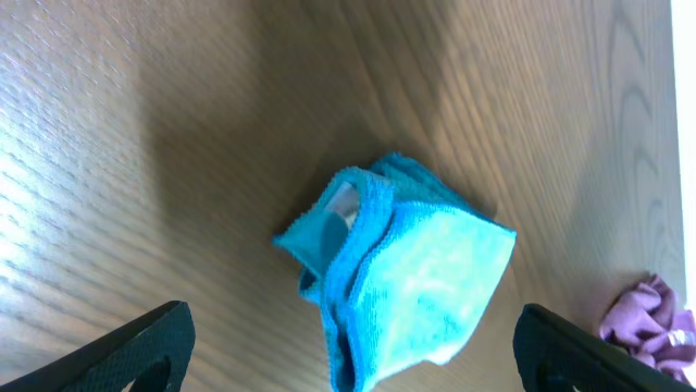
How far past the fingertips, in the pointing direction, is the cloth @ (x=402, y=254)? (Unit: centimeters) Approximately 8.2 centimeters.
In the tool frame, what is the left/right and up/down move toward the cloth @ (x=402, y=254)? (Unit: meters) It's 0.028 meters to the right and 0.036 meters down.
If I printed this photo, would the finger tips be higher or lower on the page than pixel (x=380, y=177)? In the photo, the finger tips appear lower than pixel (x=380, y=177).
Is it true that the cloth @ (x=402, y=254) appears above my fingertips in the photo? Yes.
